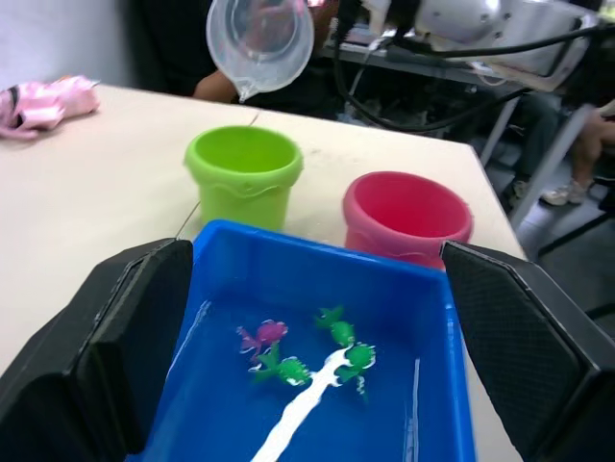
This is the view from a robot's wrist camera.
Q1. Which is more close to camera, pixel (x=343, y=302) or pixel (x=136, y=266)? Answer in JSON.
A1. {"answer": "pixel (x=136, y=266)"}

Q2. Quick one: depth of pixel (x=378, y=278)? Give it in mm. Answer in JSON.
A2. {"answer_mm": 275}

Q3. Calculate the distance from pixel (x=136, y=266) to pixel (x=97, y=25). Give it in mm. Answer in JSON.
A3. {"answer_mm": 1083}

Q4. Taking 370 mm as the threshold, is pixel (x=97, y=25) beyond it from the camera? Answer in JSON.
A4. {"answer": true}

